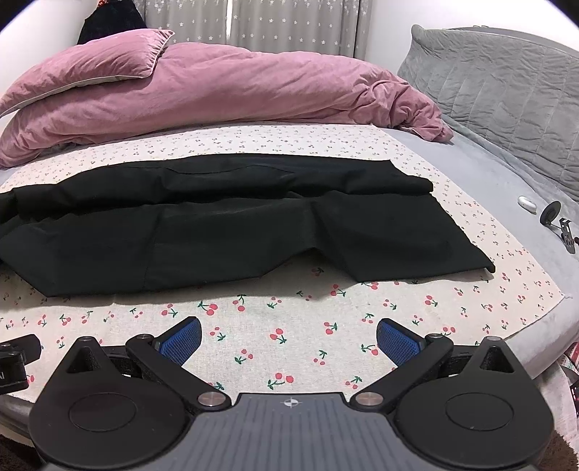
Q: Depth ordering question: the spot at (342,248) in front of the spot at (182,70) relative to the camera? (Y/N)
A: Y
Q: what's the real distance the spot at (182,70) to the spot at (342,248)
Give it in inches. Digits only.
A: 27.5
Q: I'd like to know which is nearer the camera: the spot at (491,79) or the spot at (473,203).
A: spot at (473,203)
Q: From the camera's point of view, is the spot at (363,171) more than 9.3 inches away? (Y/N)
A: Y
